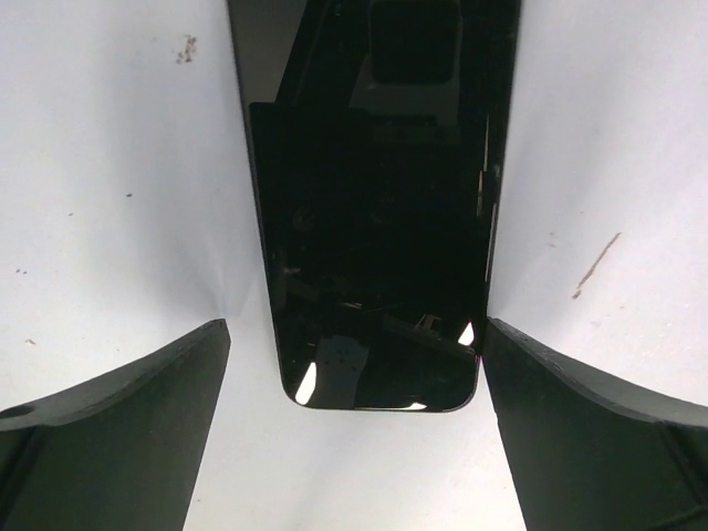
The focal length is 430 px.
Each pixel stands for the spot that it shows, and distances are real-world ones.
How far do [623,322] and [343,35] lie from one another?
5.16 inches

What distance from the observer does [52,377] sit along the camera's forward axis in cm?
17.7

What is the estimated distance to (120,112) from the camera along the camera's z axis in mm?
129

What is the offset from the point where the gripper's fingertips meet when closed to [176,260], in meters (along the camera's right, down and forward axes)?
(-0.061, -0.021, 0.000)

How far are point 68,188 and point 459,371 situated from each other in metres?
0.146

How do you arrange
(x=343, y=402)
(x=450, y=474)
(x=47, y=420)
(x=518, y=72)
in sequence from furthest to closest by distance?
(x=450, y=474) > (x=343, y=402) > (x=518, y=72) > (x=47, y=420)

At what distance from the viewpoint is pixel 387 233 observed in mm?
131

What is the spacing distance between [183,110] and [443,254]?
3.53 inches

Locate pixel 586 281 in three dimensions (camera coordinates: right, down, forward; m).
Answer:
(0.077, 0.004, 0.145)

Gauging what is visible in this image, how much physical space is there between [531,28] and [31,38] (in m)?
0.139

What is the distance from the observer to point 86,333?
0.546ft

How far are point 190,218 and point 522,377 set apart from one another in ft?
0.367

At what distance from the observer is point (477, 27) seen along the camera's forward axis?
0.109 meters

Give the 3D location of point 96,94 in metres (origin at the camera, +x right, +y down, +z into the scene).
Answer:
(-0.078, -0.052, 0.128)

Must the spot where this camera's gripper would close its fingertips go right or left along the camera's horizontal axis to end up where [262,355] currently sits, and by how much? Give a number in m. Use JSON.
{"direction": "left", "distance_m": 0.035}

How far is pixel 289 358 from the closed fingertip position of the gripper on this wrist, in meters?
0.028

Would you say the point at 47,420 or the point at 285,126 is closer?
the point at 47,420

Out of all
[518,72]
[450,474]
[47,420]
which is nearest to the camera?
[47,420]

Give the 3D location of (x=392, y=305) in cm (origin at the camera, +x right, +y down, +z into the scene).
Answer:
(1.1, 1.2, 14.3)

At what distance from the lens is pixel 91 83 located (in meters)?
0.126

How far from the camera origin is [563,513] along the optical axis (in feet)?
0.293

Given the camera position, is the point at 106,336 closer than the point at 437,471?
Yes

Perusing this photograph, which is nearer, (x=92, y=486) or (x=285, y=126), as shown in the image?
(x=92, y=486)

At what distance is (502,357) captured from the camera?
4.94 inches

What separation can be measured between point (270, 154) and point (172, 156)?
3.5 centimetres

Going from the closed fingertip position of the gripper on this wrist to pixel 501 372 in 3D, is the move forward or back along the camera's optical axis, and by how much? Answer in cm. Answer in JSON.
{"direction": "back", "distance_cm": 2.3}

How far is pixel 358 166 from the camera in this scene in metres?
0.123
